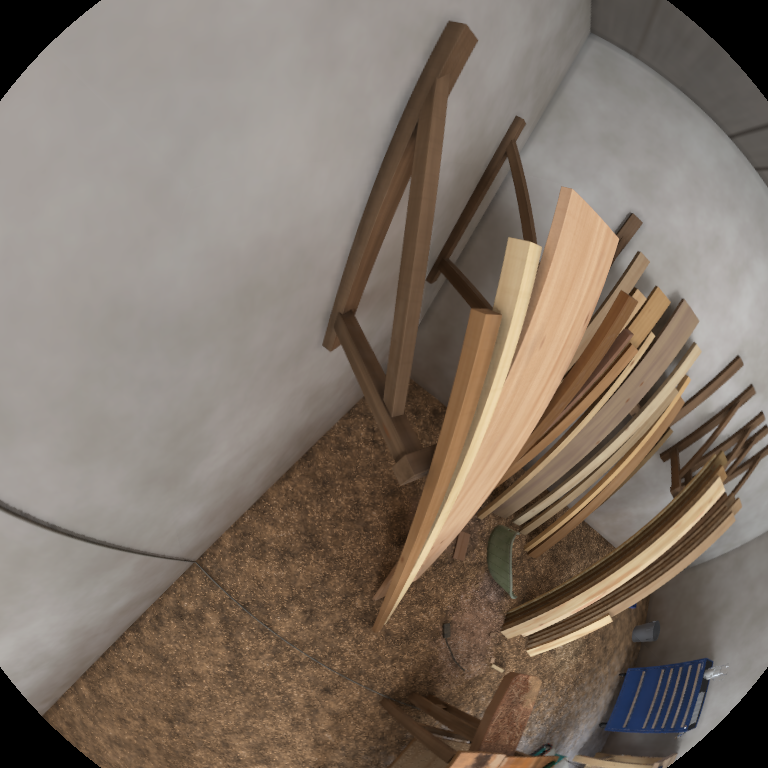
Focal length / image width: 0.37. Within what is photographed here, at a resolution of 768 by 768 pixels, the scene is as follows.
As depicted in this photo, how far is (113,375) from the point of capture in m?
0.26

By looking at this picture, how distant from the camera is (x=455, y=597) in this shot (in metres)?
1.36

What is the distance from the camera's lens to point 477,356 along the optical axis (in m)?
0.40

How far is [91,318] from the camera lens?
19.2 cm

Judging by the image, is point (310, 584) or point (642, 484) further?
point (642, 484)

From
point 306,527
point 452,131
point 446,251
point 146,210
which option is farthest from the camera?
point 306,527

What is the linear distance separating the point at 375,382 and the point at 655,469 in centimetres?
225.7

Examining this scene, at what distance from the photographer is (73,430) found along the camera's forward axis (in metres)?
0.22

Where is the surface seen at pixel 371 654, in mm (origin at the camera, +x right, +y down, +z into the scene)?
(-66, 1420, 1034)

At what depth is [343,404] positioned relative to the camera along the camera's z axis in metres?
1.65

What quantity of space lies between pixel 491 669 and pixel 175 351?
221.6 centimetres

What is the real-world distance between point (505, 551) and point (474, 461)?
1.38 meters

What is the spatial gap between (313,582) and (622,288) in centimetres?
203.2

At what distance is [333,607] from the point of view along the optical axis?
3.786 feet

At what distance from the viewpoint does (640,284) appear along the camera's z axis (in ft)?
3.29

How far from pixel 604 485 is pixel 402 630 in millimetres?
1470

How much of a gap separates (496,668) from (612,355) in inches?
75.83

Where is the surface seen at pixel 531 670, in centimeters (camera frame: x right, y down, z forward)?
(102.5, 199.1, 108.2)

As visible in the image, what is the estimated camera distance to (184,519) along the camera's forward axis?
0.70 m

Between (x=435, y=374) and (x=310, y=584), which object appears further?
(x=435, y=374)

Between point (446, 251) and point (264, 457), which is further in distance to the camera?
point (446, 251)

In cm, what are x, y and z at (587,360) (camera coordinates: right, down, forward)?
(47.2, -5.4, 55.0)

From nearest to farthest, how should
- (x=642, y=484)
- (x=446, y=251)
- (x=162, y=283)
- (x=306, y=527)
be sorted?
(x=162, y=283), (x=446, y=251), (x=306, y=527), (x=642, y=484)
